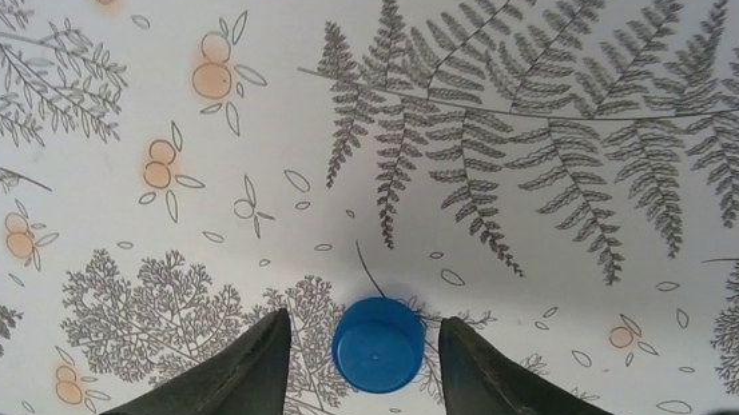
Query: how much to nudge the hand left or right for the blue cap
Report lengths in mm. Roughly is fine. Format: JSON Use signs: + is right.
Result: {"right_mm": 4}
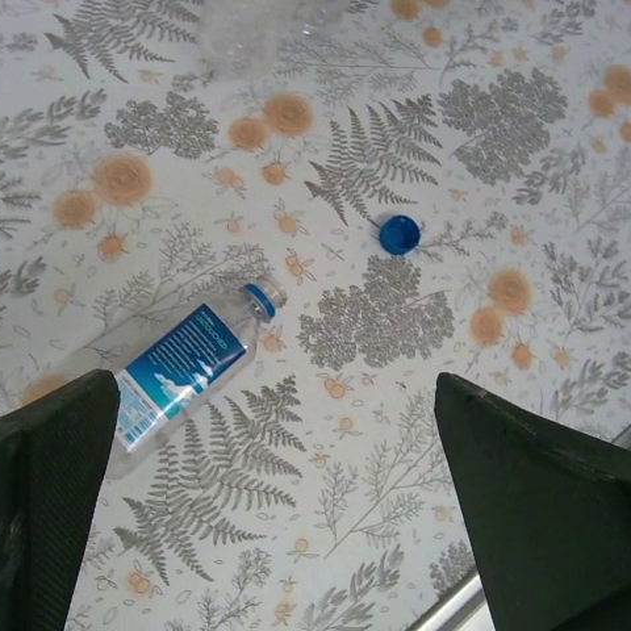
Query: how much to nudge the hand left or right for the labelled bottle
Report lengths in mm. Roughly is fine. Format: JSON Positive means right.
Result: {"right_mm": -54}
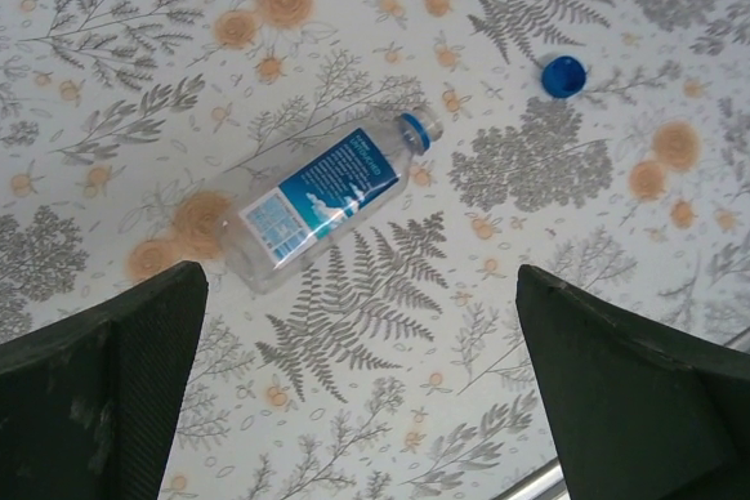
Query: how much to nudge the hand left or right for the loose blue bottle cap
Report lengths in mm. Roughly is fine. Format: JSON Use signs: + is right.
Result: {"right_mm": 157}
